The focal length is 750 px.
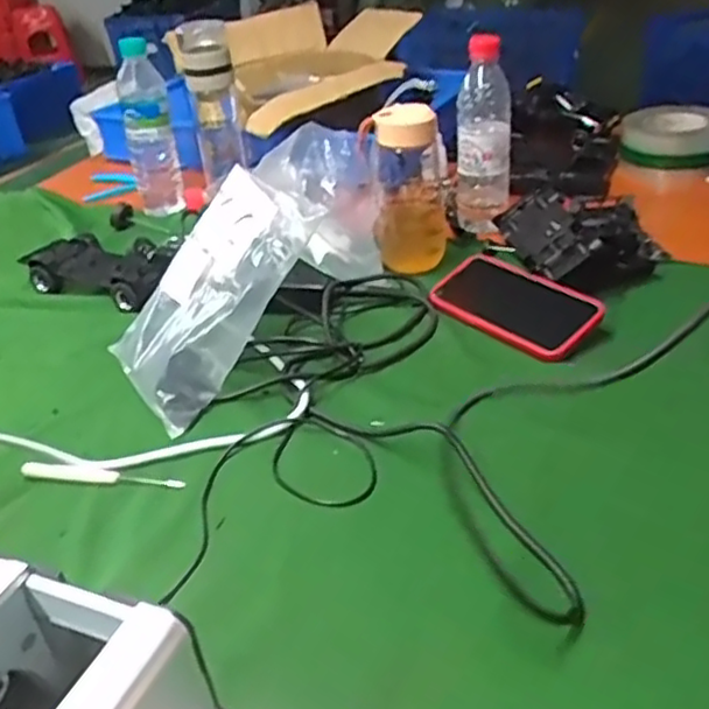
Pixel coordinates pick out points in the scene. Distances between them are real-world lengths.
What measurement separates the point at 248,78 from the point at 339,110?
0.436 meters

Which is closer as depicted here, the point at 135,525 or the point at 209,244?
the point at 135,525

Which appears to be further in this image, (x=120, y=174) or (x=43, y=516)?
(x=120, y=174)

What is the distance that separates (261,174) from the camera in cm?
88.7

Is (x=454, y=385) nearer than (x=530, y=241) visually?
Yes

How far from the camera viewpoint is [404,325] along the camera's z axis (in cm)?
73.4

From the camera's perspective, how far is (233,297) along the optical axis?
62.5 centimetres

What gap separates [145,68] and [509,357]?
64.9 centimetres

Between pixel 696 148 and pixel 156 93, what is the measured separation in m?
0.763

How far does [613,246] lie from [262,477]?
16.76 inches

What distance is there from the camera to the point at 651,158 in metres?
1.041

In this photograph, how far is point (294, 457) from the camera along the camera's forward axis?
1.968 ft

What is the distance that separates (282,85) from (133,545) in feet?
3.339

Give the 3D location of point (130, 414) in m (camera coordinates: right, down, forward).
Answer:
(-0.201, 0.054, 0.670)

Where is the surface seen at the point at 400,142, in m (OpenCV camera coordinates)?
(0.048, -0.222, 0.785)

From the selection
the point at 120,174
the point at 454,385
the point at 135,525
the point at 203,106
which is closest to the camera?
the point at 135,525

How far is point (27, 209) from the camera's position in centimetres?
107.7

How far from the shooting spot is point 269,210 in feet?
2.054

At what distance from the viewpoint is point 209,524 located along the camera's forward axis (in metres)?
0.549

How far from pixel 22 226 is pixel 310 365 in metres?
0.583

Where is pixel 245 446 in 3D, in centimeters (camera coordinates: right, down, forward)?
(-8.7, 7.3, 60.0)

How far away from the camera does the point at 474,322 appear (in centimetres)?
73.5

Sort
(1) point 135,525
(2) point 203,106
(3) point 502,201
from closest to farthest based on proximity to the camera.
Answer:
(1) point 135,525
(3) point 502,201
(2) point 203,106
